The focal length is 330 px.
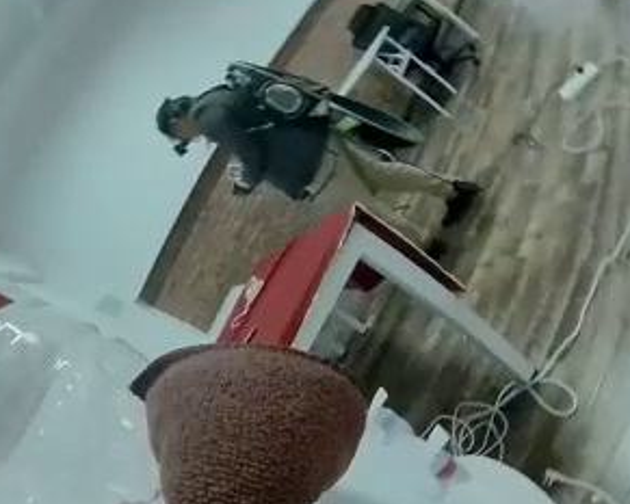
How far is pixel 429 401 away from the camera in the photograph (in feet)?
3.798

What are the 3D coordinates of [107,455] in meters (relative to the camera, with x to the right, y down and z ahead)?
(-0.132, 0.127, 0.153)

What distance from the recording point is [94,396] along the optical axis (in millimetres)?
169

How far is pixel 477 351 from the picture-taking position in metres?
1.133

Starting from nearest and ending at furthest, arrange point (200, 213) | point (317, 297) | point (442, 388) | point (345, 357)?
point (317, 297), point (442, 388), point (345, 357), point (200, 213)

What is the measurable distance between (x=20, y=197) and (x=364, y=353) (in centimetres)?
277.6

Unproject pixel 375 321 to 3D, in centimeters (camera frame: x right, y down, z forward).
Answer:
(34.5, 37.2, 184.2)

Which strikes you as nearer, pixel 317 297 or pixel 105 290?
pixel 317 297

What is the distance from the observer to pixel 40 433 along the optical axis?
13.4 cm

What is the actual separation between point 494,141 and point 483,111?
0.438m

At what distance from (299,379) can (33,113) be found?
128.84 inches

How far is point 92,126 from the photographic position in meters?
2.306

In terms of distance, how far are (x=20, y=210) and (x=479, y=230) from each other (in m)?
3.042

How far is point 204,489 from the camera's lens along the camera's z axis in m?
0.063

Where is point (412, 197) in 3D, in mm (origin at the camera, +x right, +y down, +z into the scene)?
(677, -387, 2417)

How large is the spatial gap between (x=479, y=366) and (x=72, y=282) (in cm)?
260.5

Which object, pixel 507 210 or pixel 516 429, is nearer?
pixel 516 429

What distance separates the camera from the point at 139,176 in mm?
2396

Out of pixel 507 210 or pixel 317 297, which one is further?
pixel 507 210

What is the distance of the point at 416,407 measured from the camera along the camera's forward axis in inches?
46.85

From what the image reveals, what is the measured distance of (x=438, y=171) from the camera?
227.4cm

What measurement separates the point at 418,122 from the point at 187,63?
81.72 inches

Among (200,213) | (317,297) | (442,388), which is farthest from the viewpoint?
(200,213)
